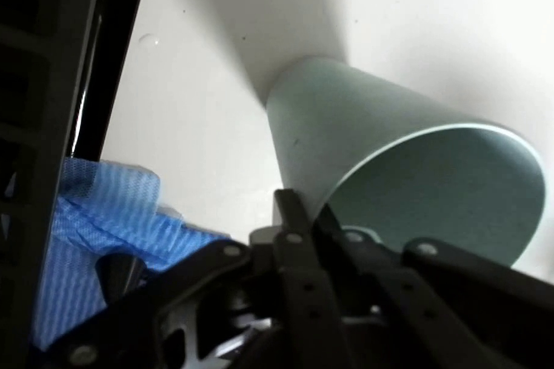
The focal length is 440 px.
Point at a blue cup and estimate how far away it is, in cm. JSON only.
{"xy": [361, 119], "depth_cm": 16.5}
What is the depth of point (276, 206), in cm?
16.0
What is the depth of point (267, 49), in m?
0.249
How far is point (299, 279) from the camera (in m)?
0.100
